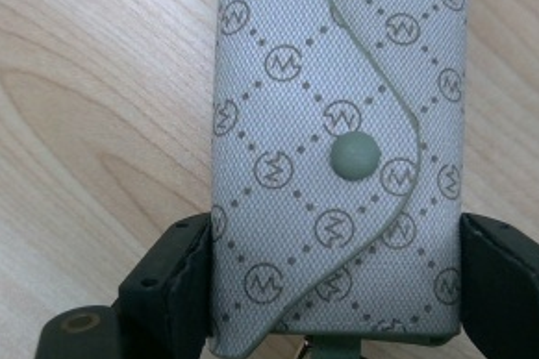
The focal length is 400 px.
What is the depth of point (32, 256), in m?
0.120
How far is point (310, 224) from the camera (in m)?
0.083
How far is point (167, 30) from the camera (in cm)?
12.4
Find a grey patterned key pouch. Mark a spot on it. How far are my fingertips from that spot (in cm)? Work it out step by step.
Where the fingertips would meet: pixel (333, 237), depth ~ 11.2 cm
Grey patterned key pouch: pixel (339, 160), depth ~ 8.2 cm
Forward = object depth - fingertip depth = 8.2 - 11.2 = -3.0 cm
Right of the fingertips ~ -0.1 cm
Down from the fingertips ~ -1.8 cm
Straight-line distance = sqrt(forward**2 + right**2 + down**2) = sqrt((-3.0)**2 + (-0.1)**2 + (-1.8)**2) = 3.5 cm
